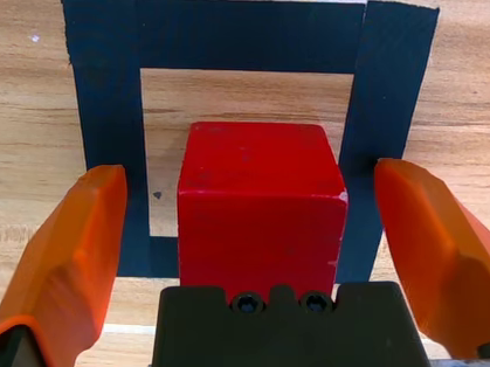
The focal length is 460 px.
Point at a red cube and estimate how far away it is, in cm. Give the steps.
Pixel: (260, 205)
Endpoints: (178, 212), (345, 212)
Span in the image = 345 - 178 = 167 px
Actual span: about 3.9 cm
Distance = focal length * actual span / span in the image = 460 * 3.9 / 167 = 10.7 cm
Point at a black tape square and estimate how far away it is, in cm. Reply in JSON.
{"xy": [248, 35], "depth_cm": 12.9}
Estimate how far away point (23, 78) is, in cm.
13.8
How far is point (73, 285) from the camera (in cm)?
9.7
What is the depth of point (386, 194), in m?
0.130
